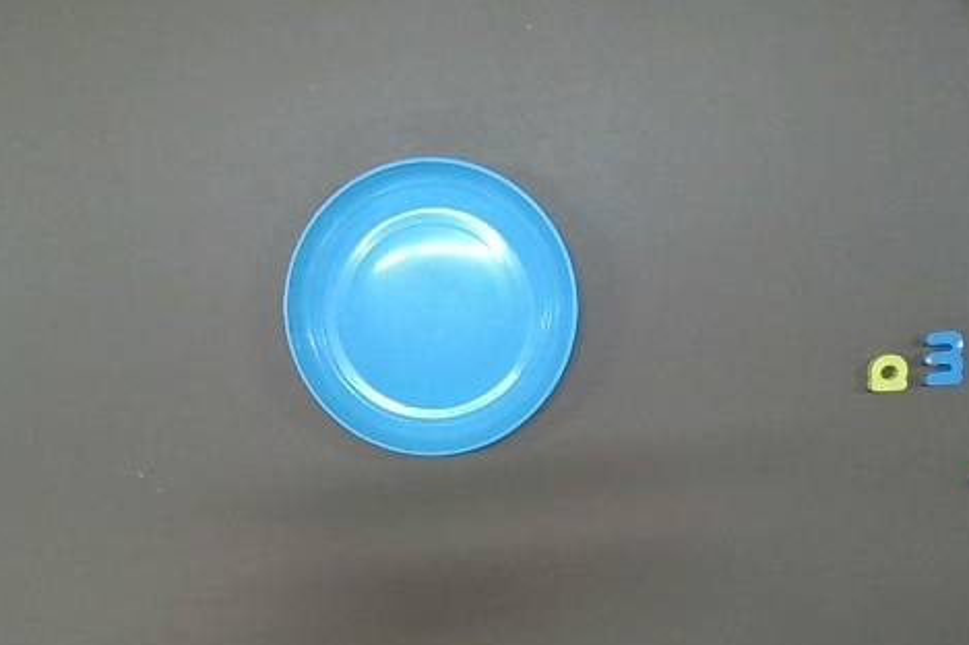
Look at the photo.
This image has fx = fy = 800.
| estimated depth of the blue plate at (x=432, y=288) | 55.0 cm. |
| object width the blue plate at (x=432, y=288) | 19.6 cm. |
